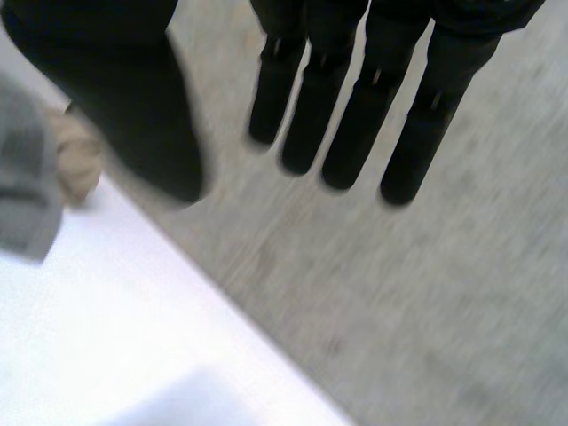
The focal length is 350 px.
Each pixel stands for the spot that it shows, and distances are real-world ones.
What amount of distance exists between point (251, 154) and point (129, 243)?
26.1cm

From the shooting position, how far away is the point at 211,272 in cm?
65.9

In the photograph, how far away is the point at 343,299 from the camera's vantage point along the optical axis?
56.9cm

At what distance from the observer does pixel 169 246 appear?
66.2 cm

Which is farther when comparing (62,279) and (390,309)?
(390,309)

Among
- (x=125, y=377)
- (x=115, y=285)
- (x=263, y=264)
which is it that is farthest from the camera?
(x=263, y=264)

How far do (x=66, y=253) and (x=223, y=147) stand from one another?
0.329 metres

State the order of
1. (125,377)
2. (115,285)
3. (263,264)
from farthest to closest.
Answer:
1. (263,264)
2. (115,285)
3. (125,377)

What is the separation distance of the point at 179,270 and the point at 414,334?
39.6cm

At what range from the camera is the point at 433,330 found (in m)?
0.518

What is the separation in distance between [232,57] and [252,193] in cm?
27.4

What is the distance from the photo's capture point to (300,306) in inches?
23.38

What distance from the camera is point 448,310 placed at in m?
0.513

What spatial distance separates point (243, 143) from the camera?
0.655 metres

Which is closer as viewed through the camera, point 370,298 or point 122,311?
point 122,311

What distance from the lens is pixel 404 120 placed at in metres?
0.556

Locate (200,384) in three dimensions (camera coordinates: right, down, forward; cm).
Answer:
(-9.4, 20.3, 40.4)

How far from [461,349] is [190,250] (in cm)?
48.8

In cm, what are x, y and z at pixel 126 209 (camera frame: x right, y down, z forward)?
(-30.1, -0.2, 67.9)

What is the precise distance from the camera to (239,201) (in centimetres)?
65.0

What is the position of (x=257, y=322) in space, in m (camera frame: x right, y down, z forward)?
(-0.041, 0.199, 0.618)

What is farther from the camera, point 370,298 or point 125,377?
point 370,298

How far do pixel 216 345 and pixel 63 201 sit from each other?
312 millimetres
